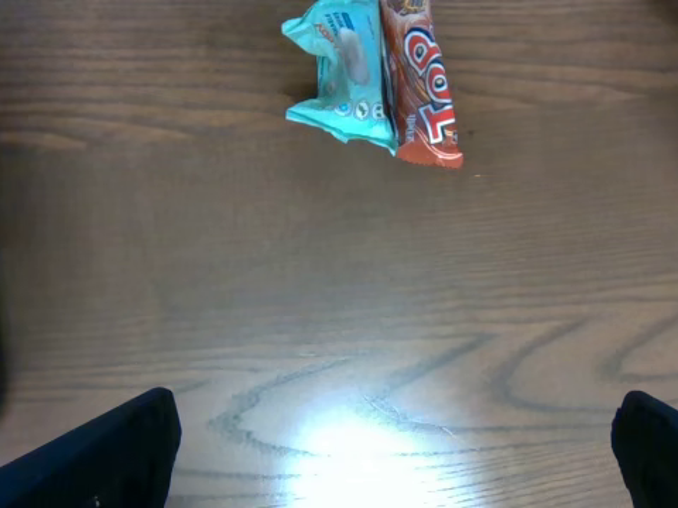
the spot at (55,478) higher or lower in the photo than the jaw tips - lower
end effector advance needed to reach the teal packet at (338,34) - 28.1 cm
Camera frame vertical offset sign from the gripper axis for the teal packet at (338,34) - up
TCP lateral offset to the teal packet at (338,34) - 3.8 cm left
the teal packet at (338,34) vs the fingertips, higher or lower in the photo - higher
